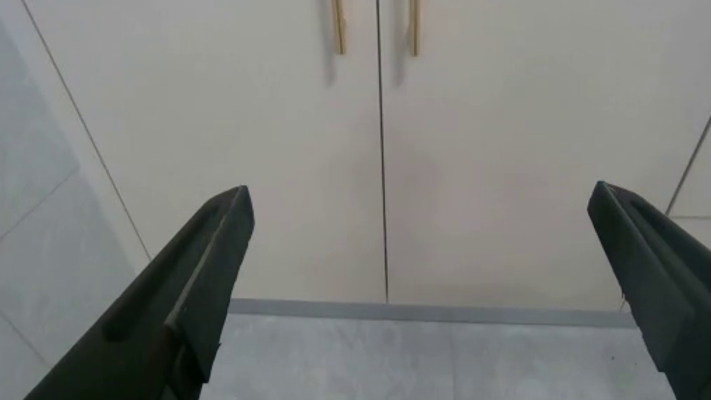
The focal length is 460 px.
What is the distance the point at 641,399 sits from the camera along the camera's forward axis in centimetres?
72.0

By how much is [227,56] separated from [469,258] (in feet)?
1.484

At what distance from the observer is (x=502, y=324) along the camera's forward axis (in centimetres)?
84.8

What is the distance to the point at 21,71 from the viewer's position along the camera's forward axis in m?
0.591

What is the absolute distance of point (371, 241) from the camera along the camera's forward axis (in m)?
0.712

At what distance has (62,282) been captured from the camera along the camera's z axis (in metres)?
0.657

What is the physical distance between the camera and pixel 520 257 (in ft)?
2.303

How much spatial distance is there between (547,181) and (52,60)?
25.64 inches

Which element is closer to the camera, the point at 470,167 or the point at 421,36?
the point at 421,36

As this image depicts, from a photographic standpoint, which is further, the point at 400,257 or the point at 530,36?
the point at 400,257

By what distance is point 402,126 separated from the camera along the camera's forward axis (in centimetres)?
58.6

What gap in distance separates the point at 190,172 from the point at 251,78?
180mm

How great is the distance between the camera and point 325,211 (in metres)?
0.683

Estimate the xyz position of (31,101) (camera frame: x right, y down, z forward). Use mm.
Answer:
(-405, -123, 606)

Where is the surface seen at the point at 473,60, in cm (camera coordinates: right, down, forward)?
(13.8, -16.1, 52.3)

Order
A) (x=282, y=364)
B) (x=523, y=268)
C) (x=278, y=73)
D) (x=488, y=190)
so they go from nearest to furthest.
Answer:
(x=278, y=73)
(x=488, y=190)
(x=523, y=268)
(x=282, y=364)

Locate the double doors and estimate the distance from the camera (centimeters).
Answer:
(379, 130), 59.3 centimeters

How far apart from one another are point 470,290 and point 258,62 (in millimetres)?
490
